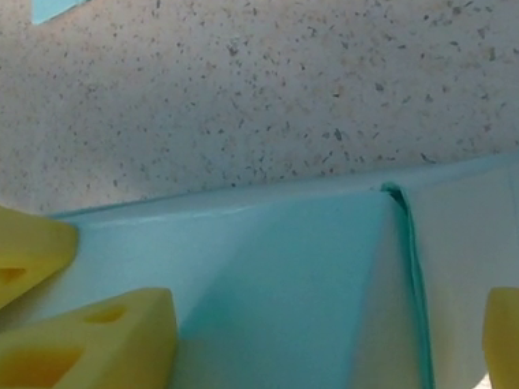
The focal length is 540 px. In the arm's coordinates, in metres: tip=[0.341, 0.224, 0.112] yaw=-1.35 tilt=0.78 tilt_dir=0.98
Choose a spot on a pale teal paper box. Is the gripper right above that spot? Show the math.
Pale teal paper box: at (328, 295)
Where the gripper would land: (330, 314)
Offset right in the picture ≈ 0.005 m
Offset up in the picture ≈ 0.006 m
Picture right, in the arm's axes = (cos(yaw), sin(yaw)) = (cos(-1.35), sin(-1.35)) = (0.219, -0.976)
Picture up, in the arm's axes = (-sin(yaw), cos(yaw)) = (0.976, 0.219)
Move = offset right × picture right + offset up × picture up = 0.005 × (0.219, -0.976) + 0.006 × (0.976, 0.219) = (0.007, -0.004) m
New position = tip + move = (0.341, 0.224) + (0.007, -0.004) = (0.348, 0.220) m
Length of the move = √(0.007² + (-0.004)²) = 0.008 m
Lined up (within 0.02 m)? 0.008 < 0.02, so yes
